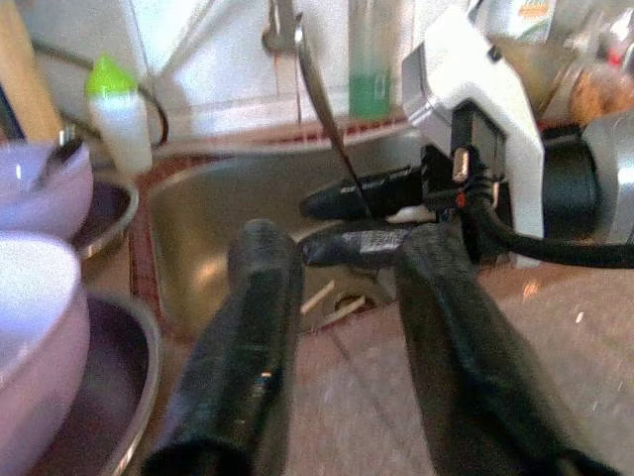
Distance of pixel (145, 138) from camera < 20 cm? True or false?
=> false
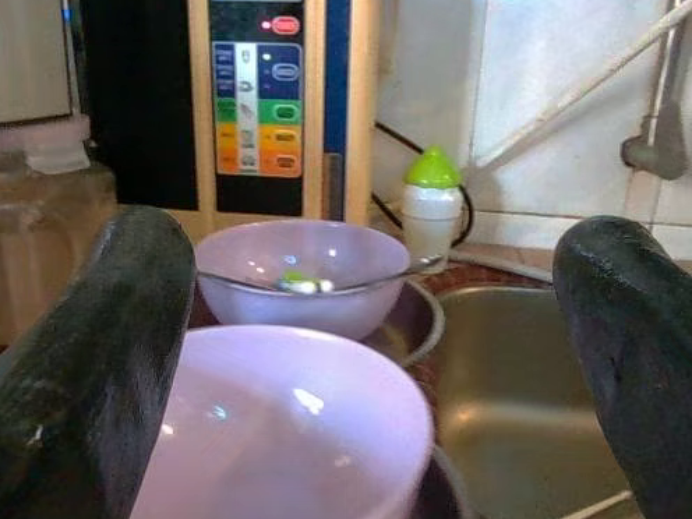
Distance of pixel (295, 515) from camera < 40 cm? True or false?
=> true
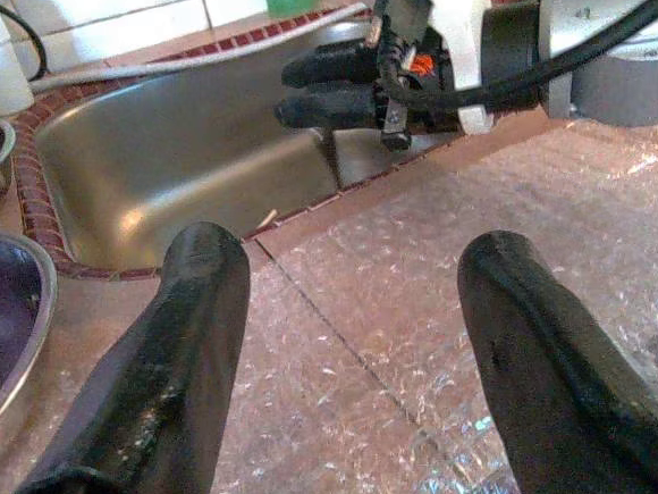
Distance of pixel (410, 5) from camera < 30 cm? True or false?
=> true
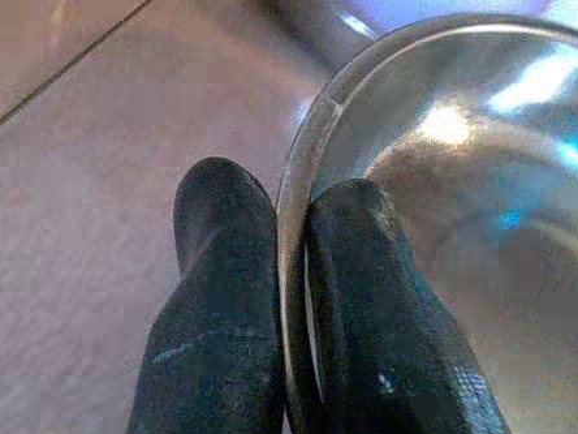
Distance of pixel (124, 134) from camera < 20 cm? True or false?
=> true
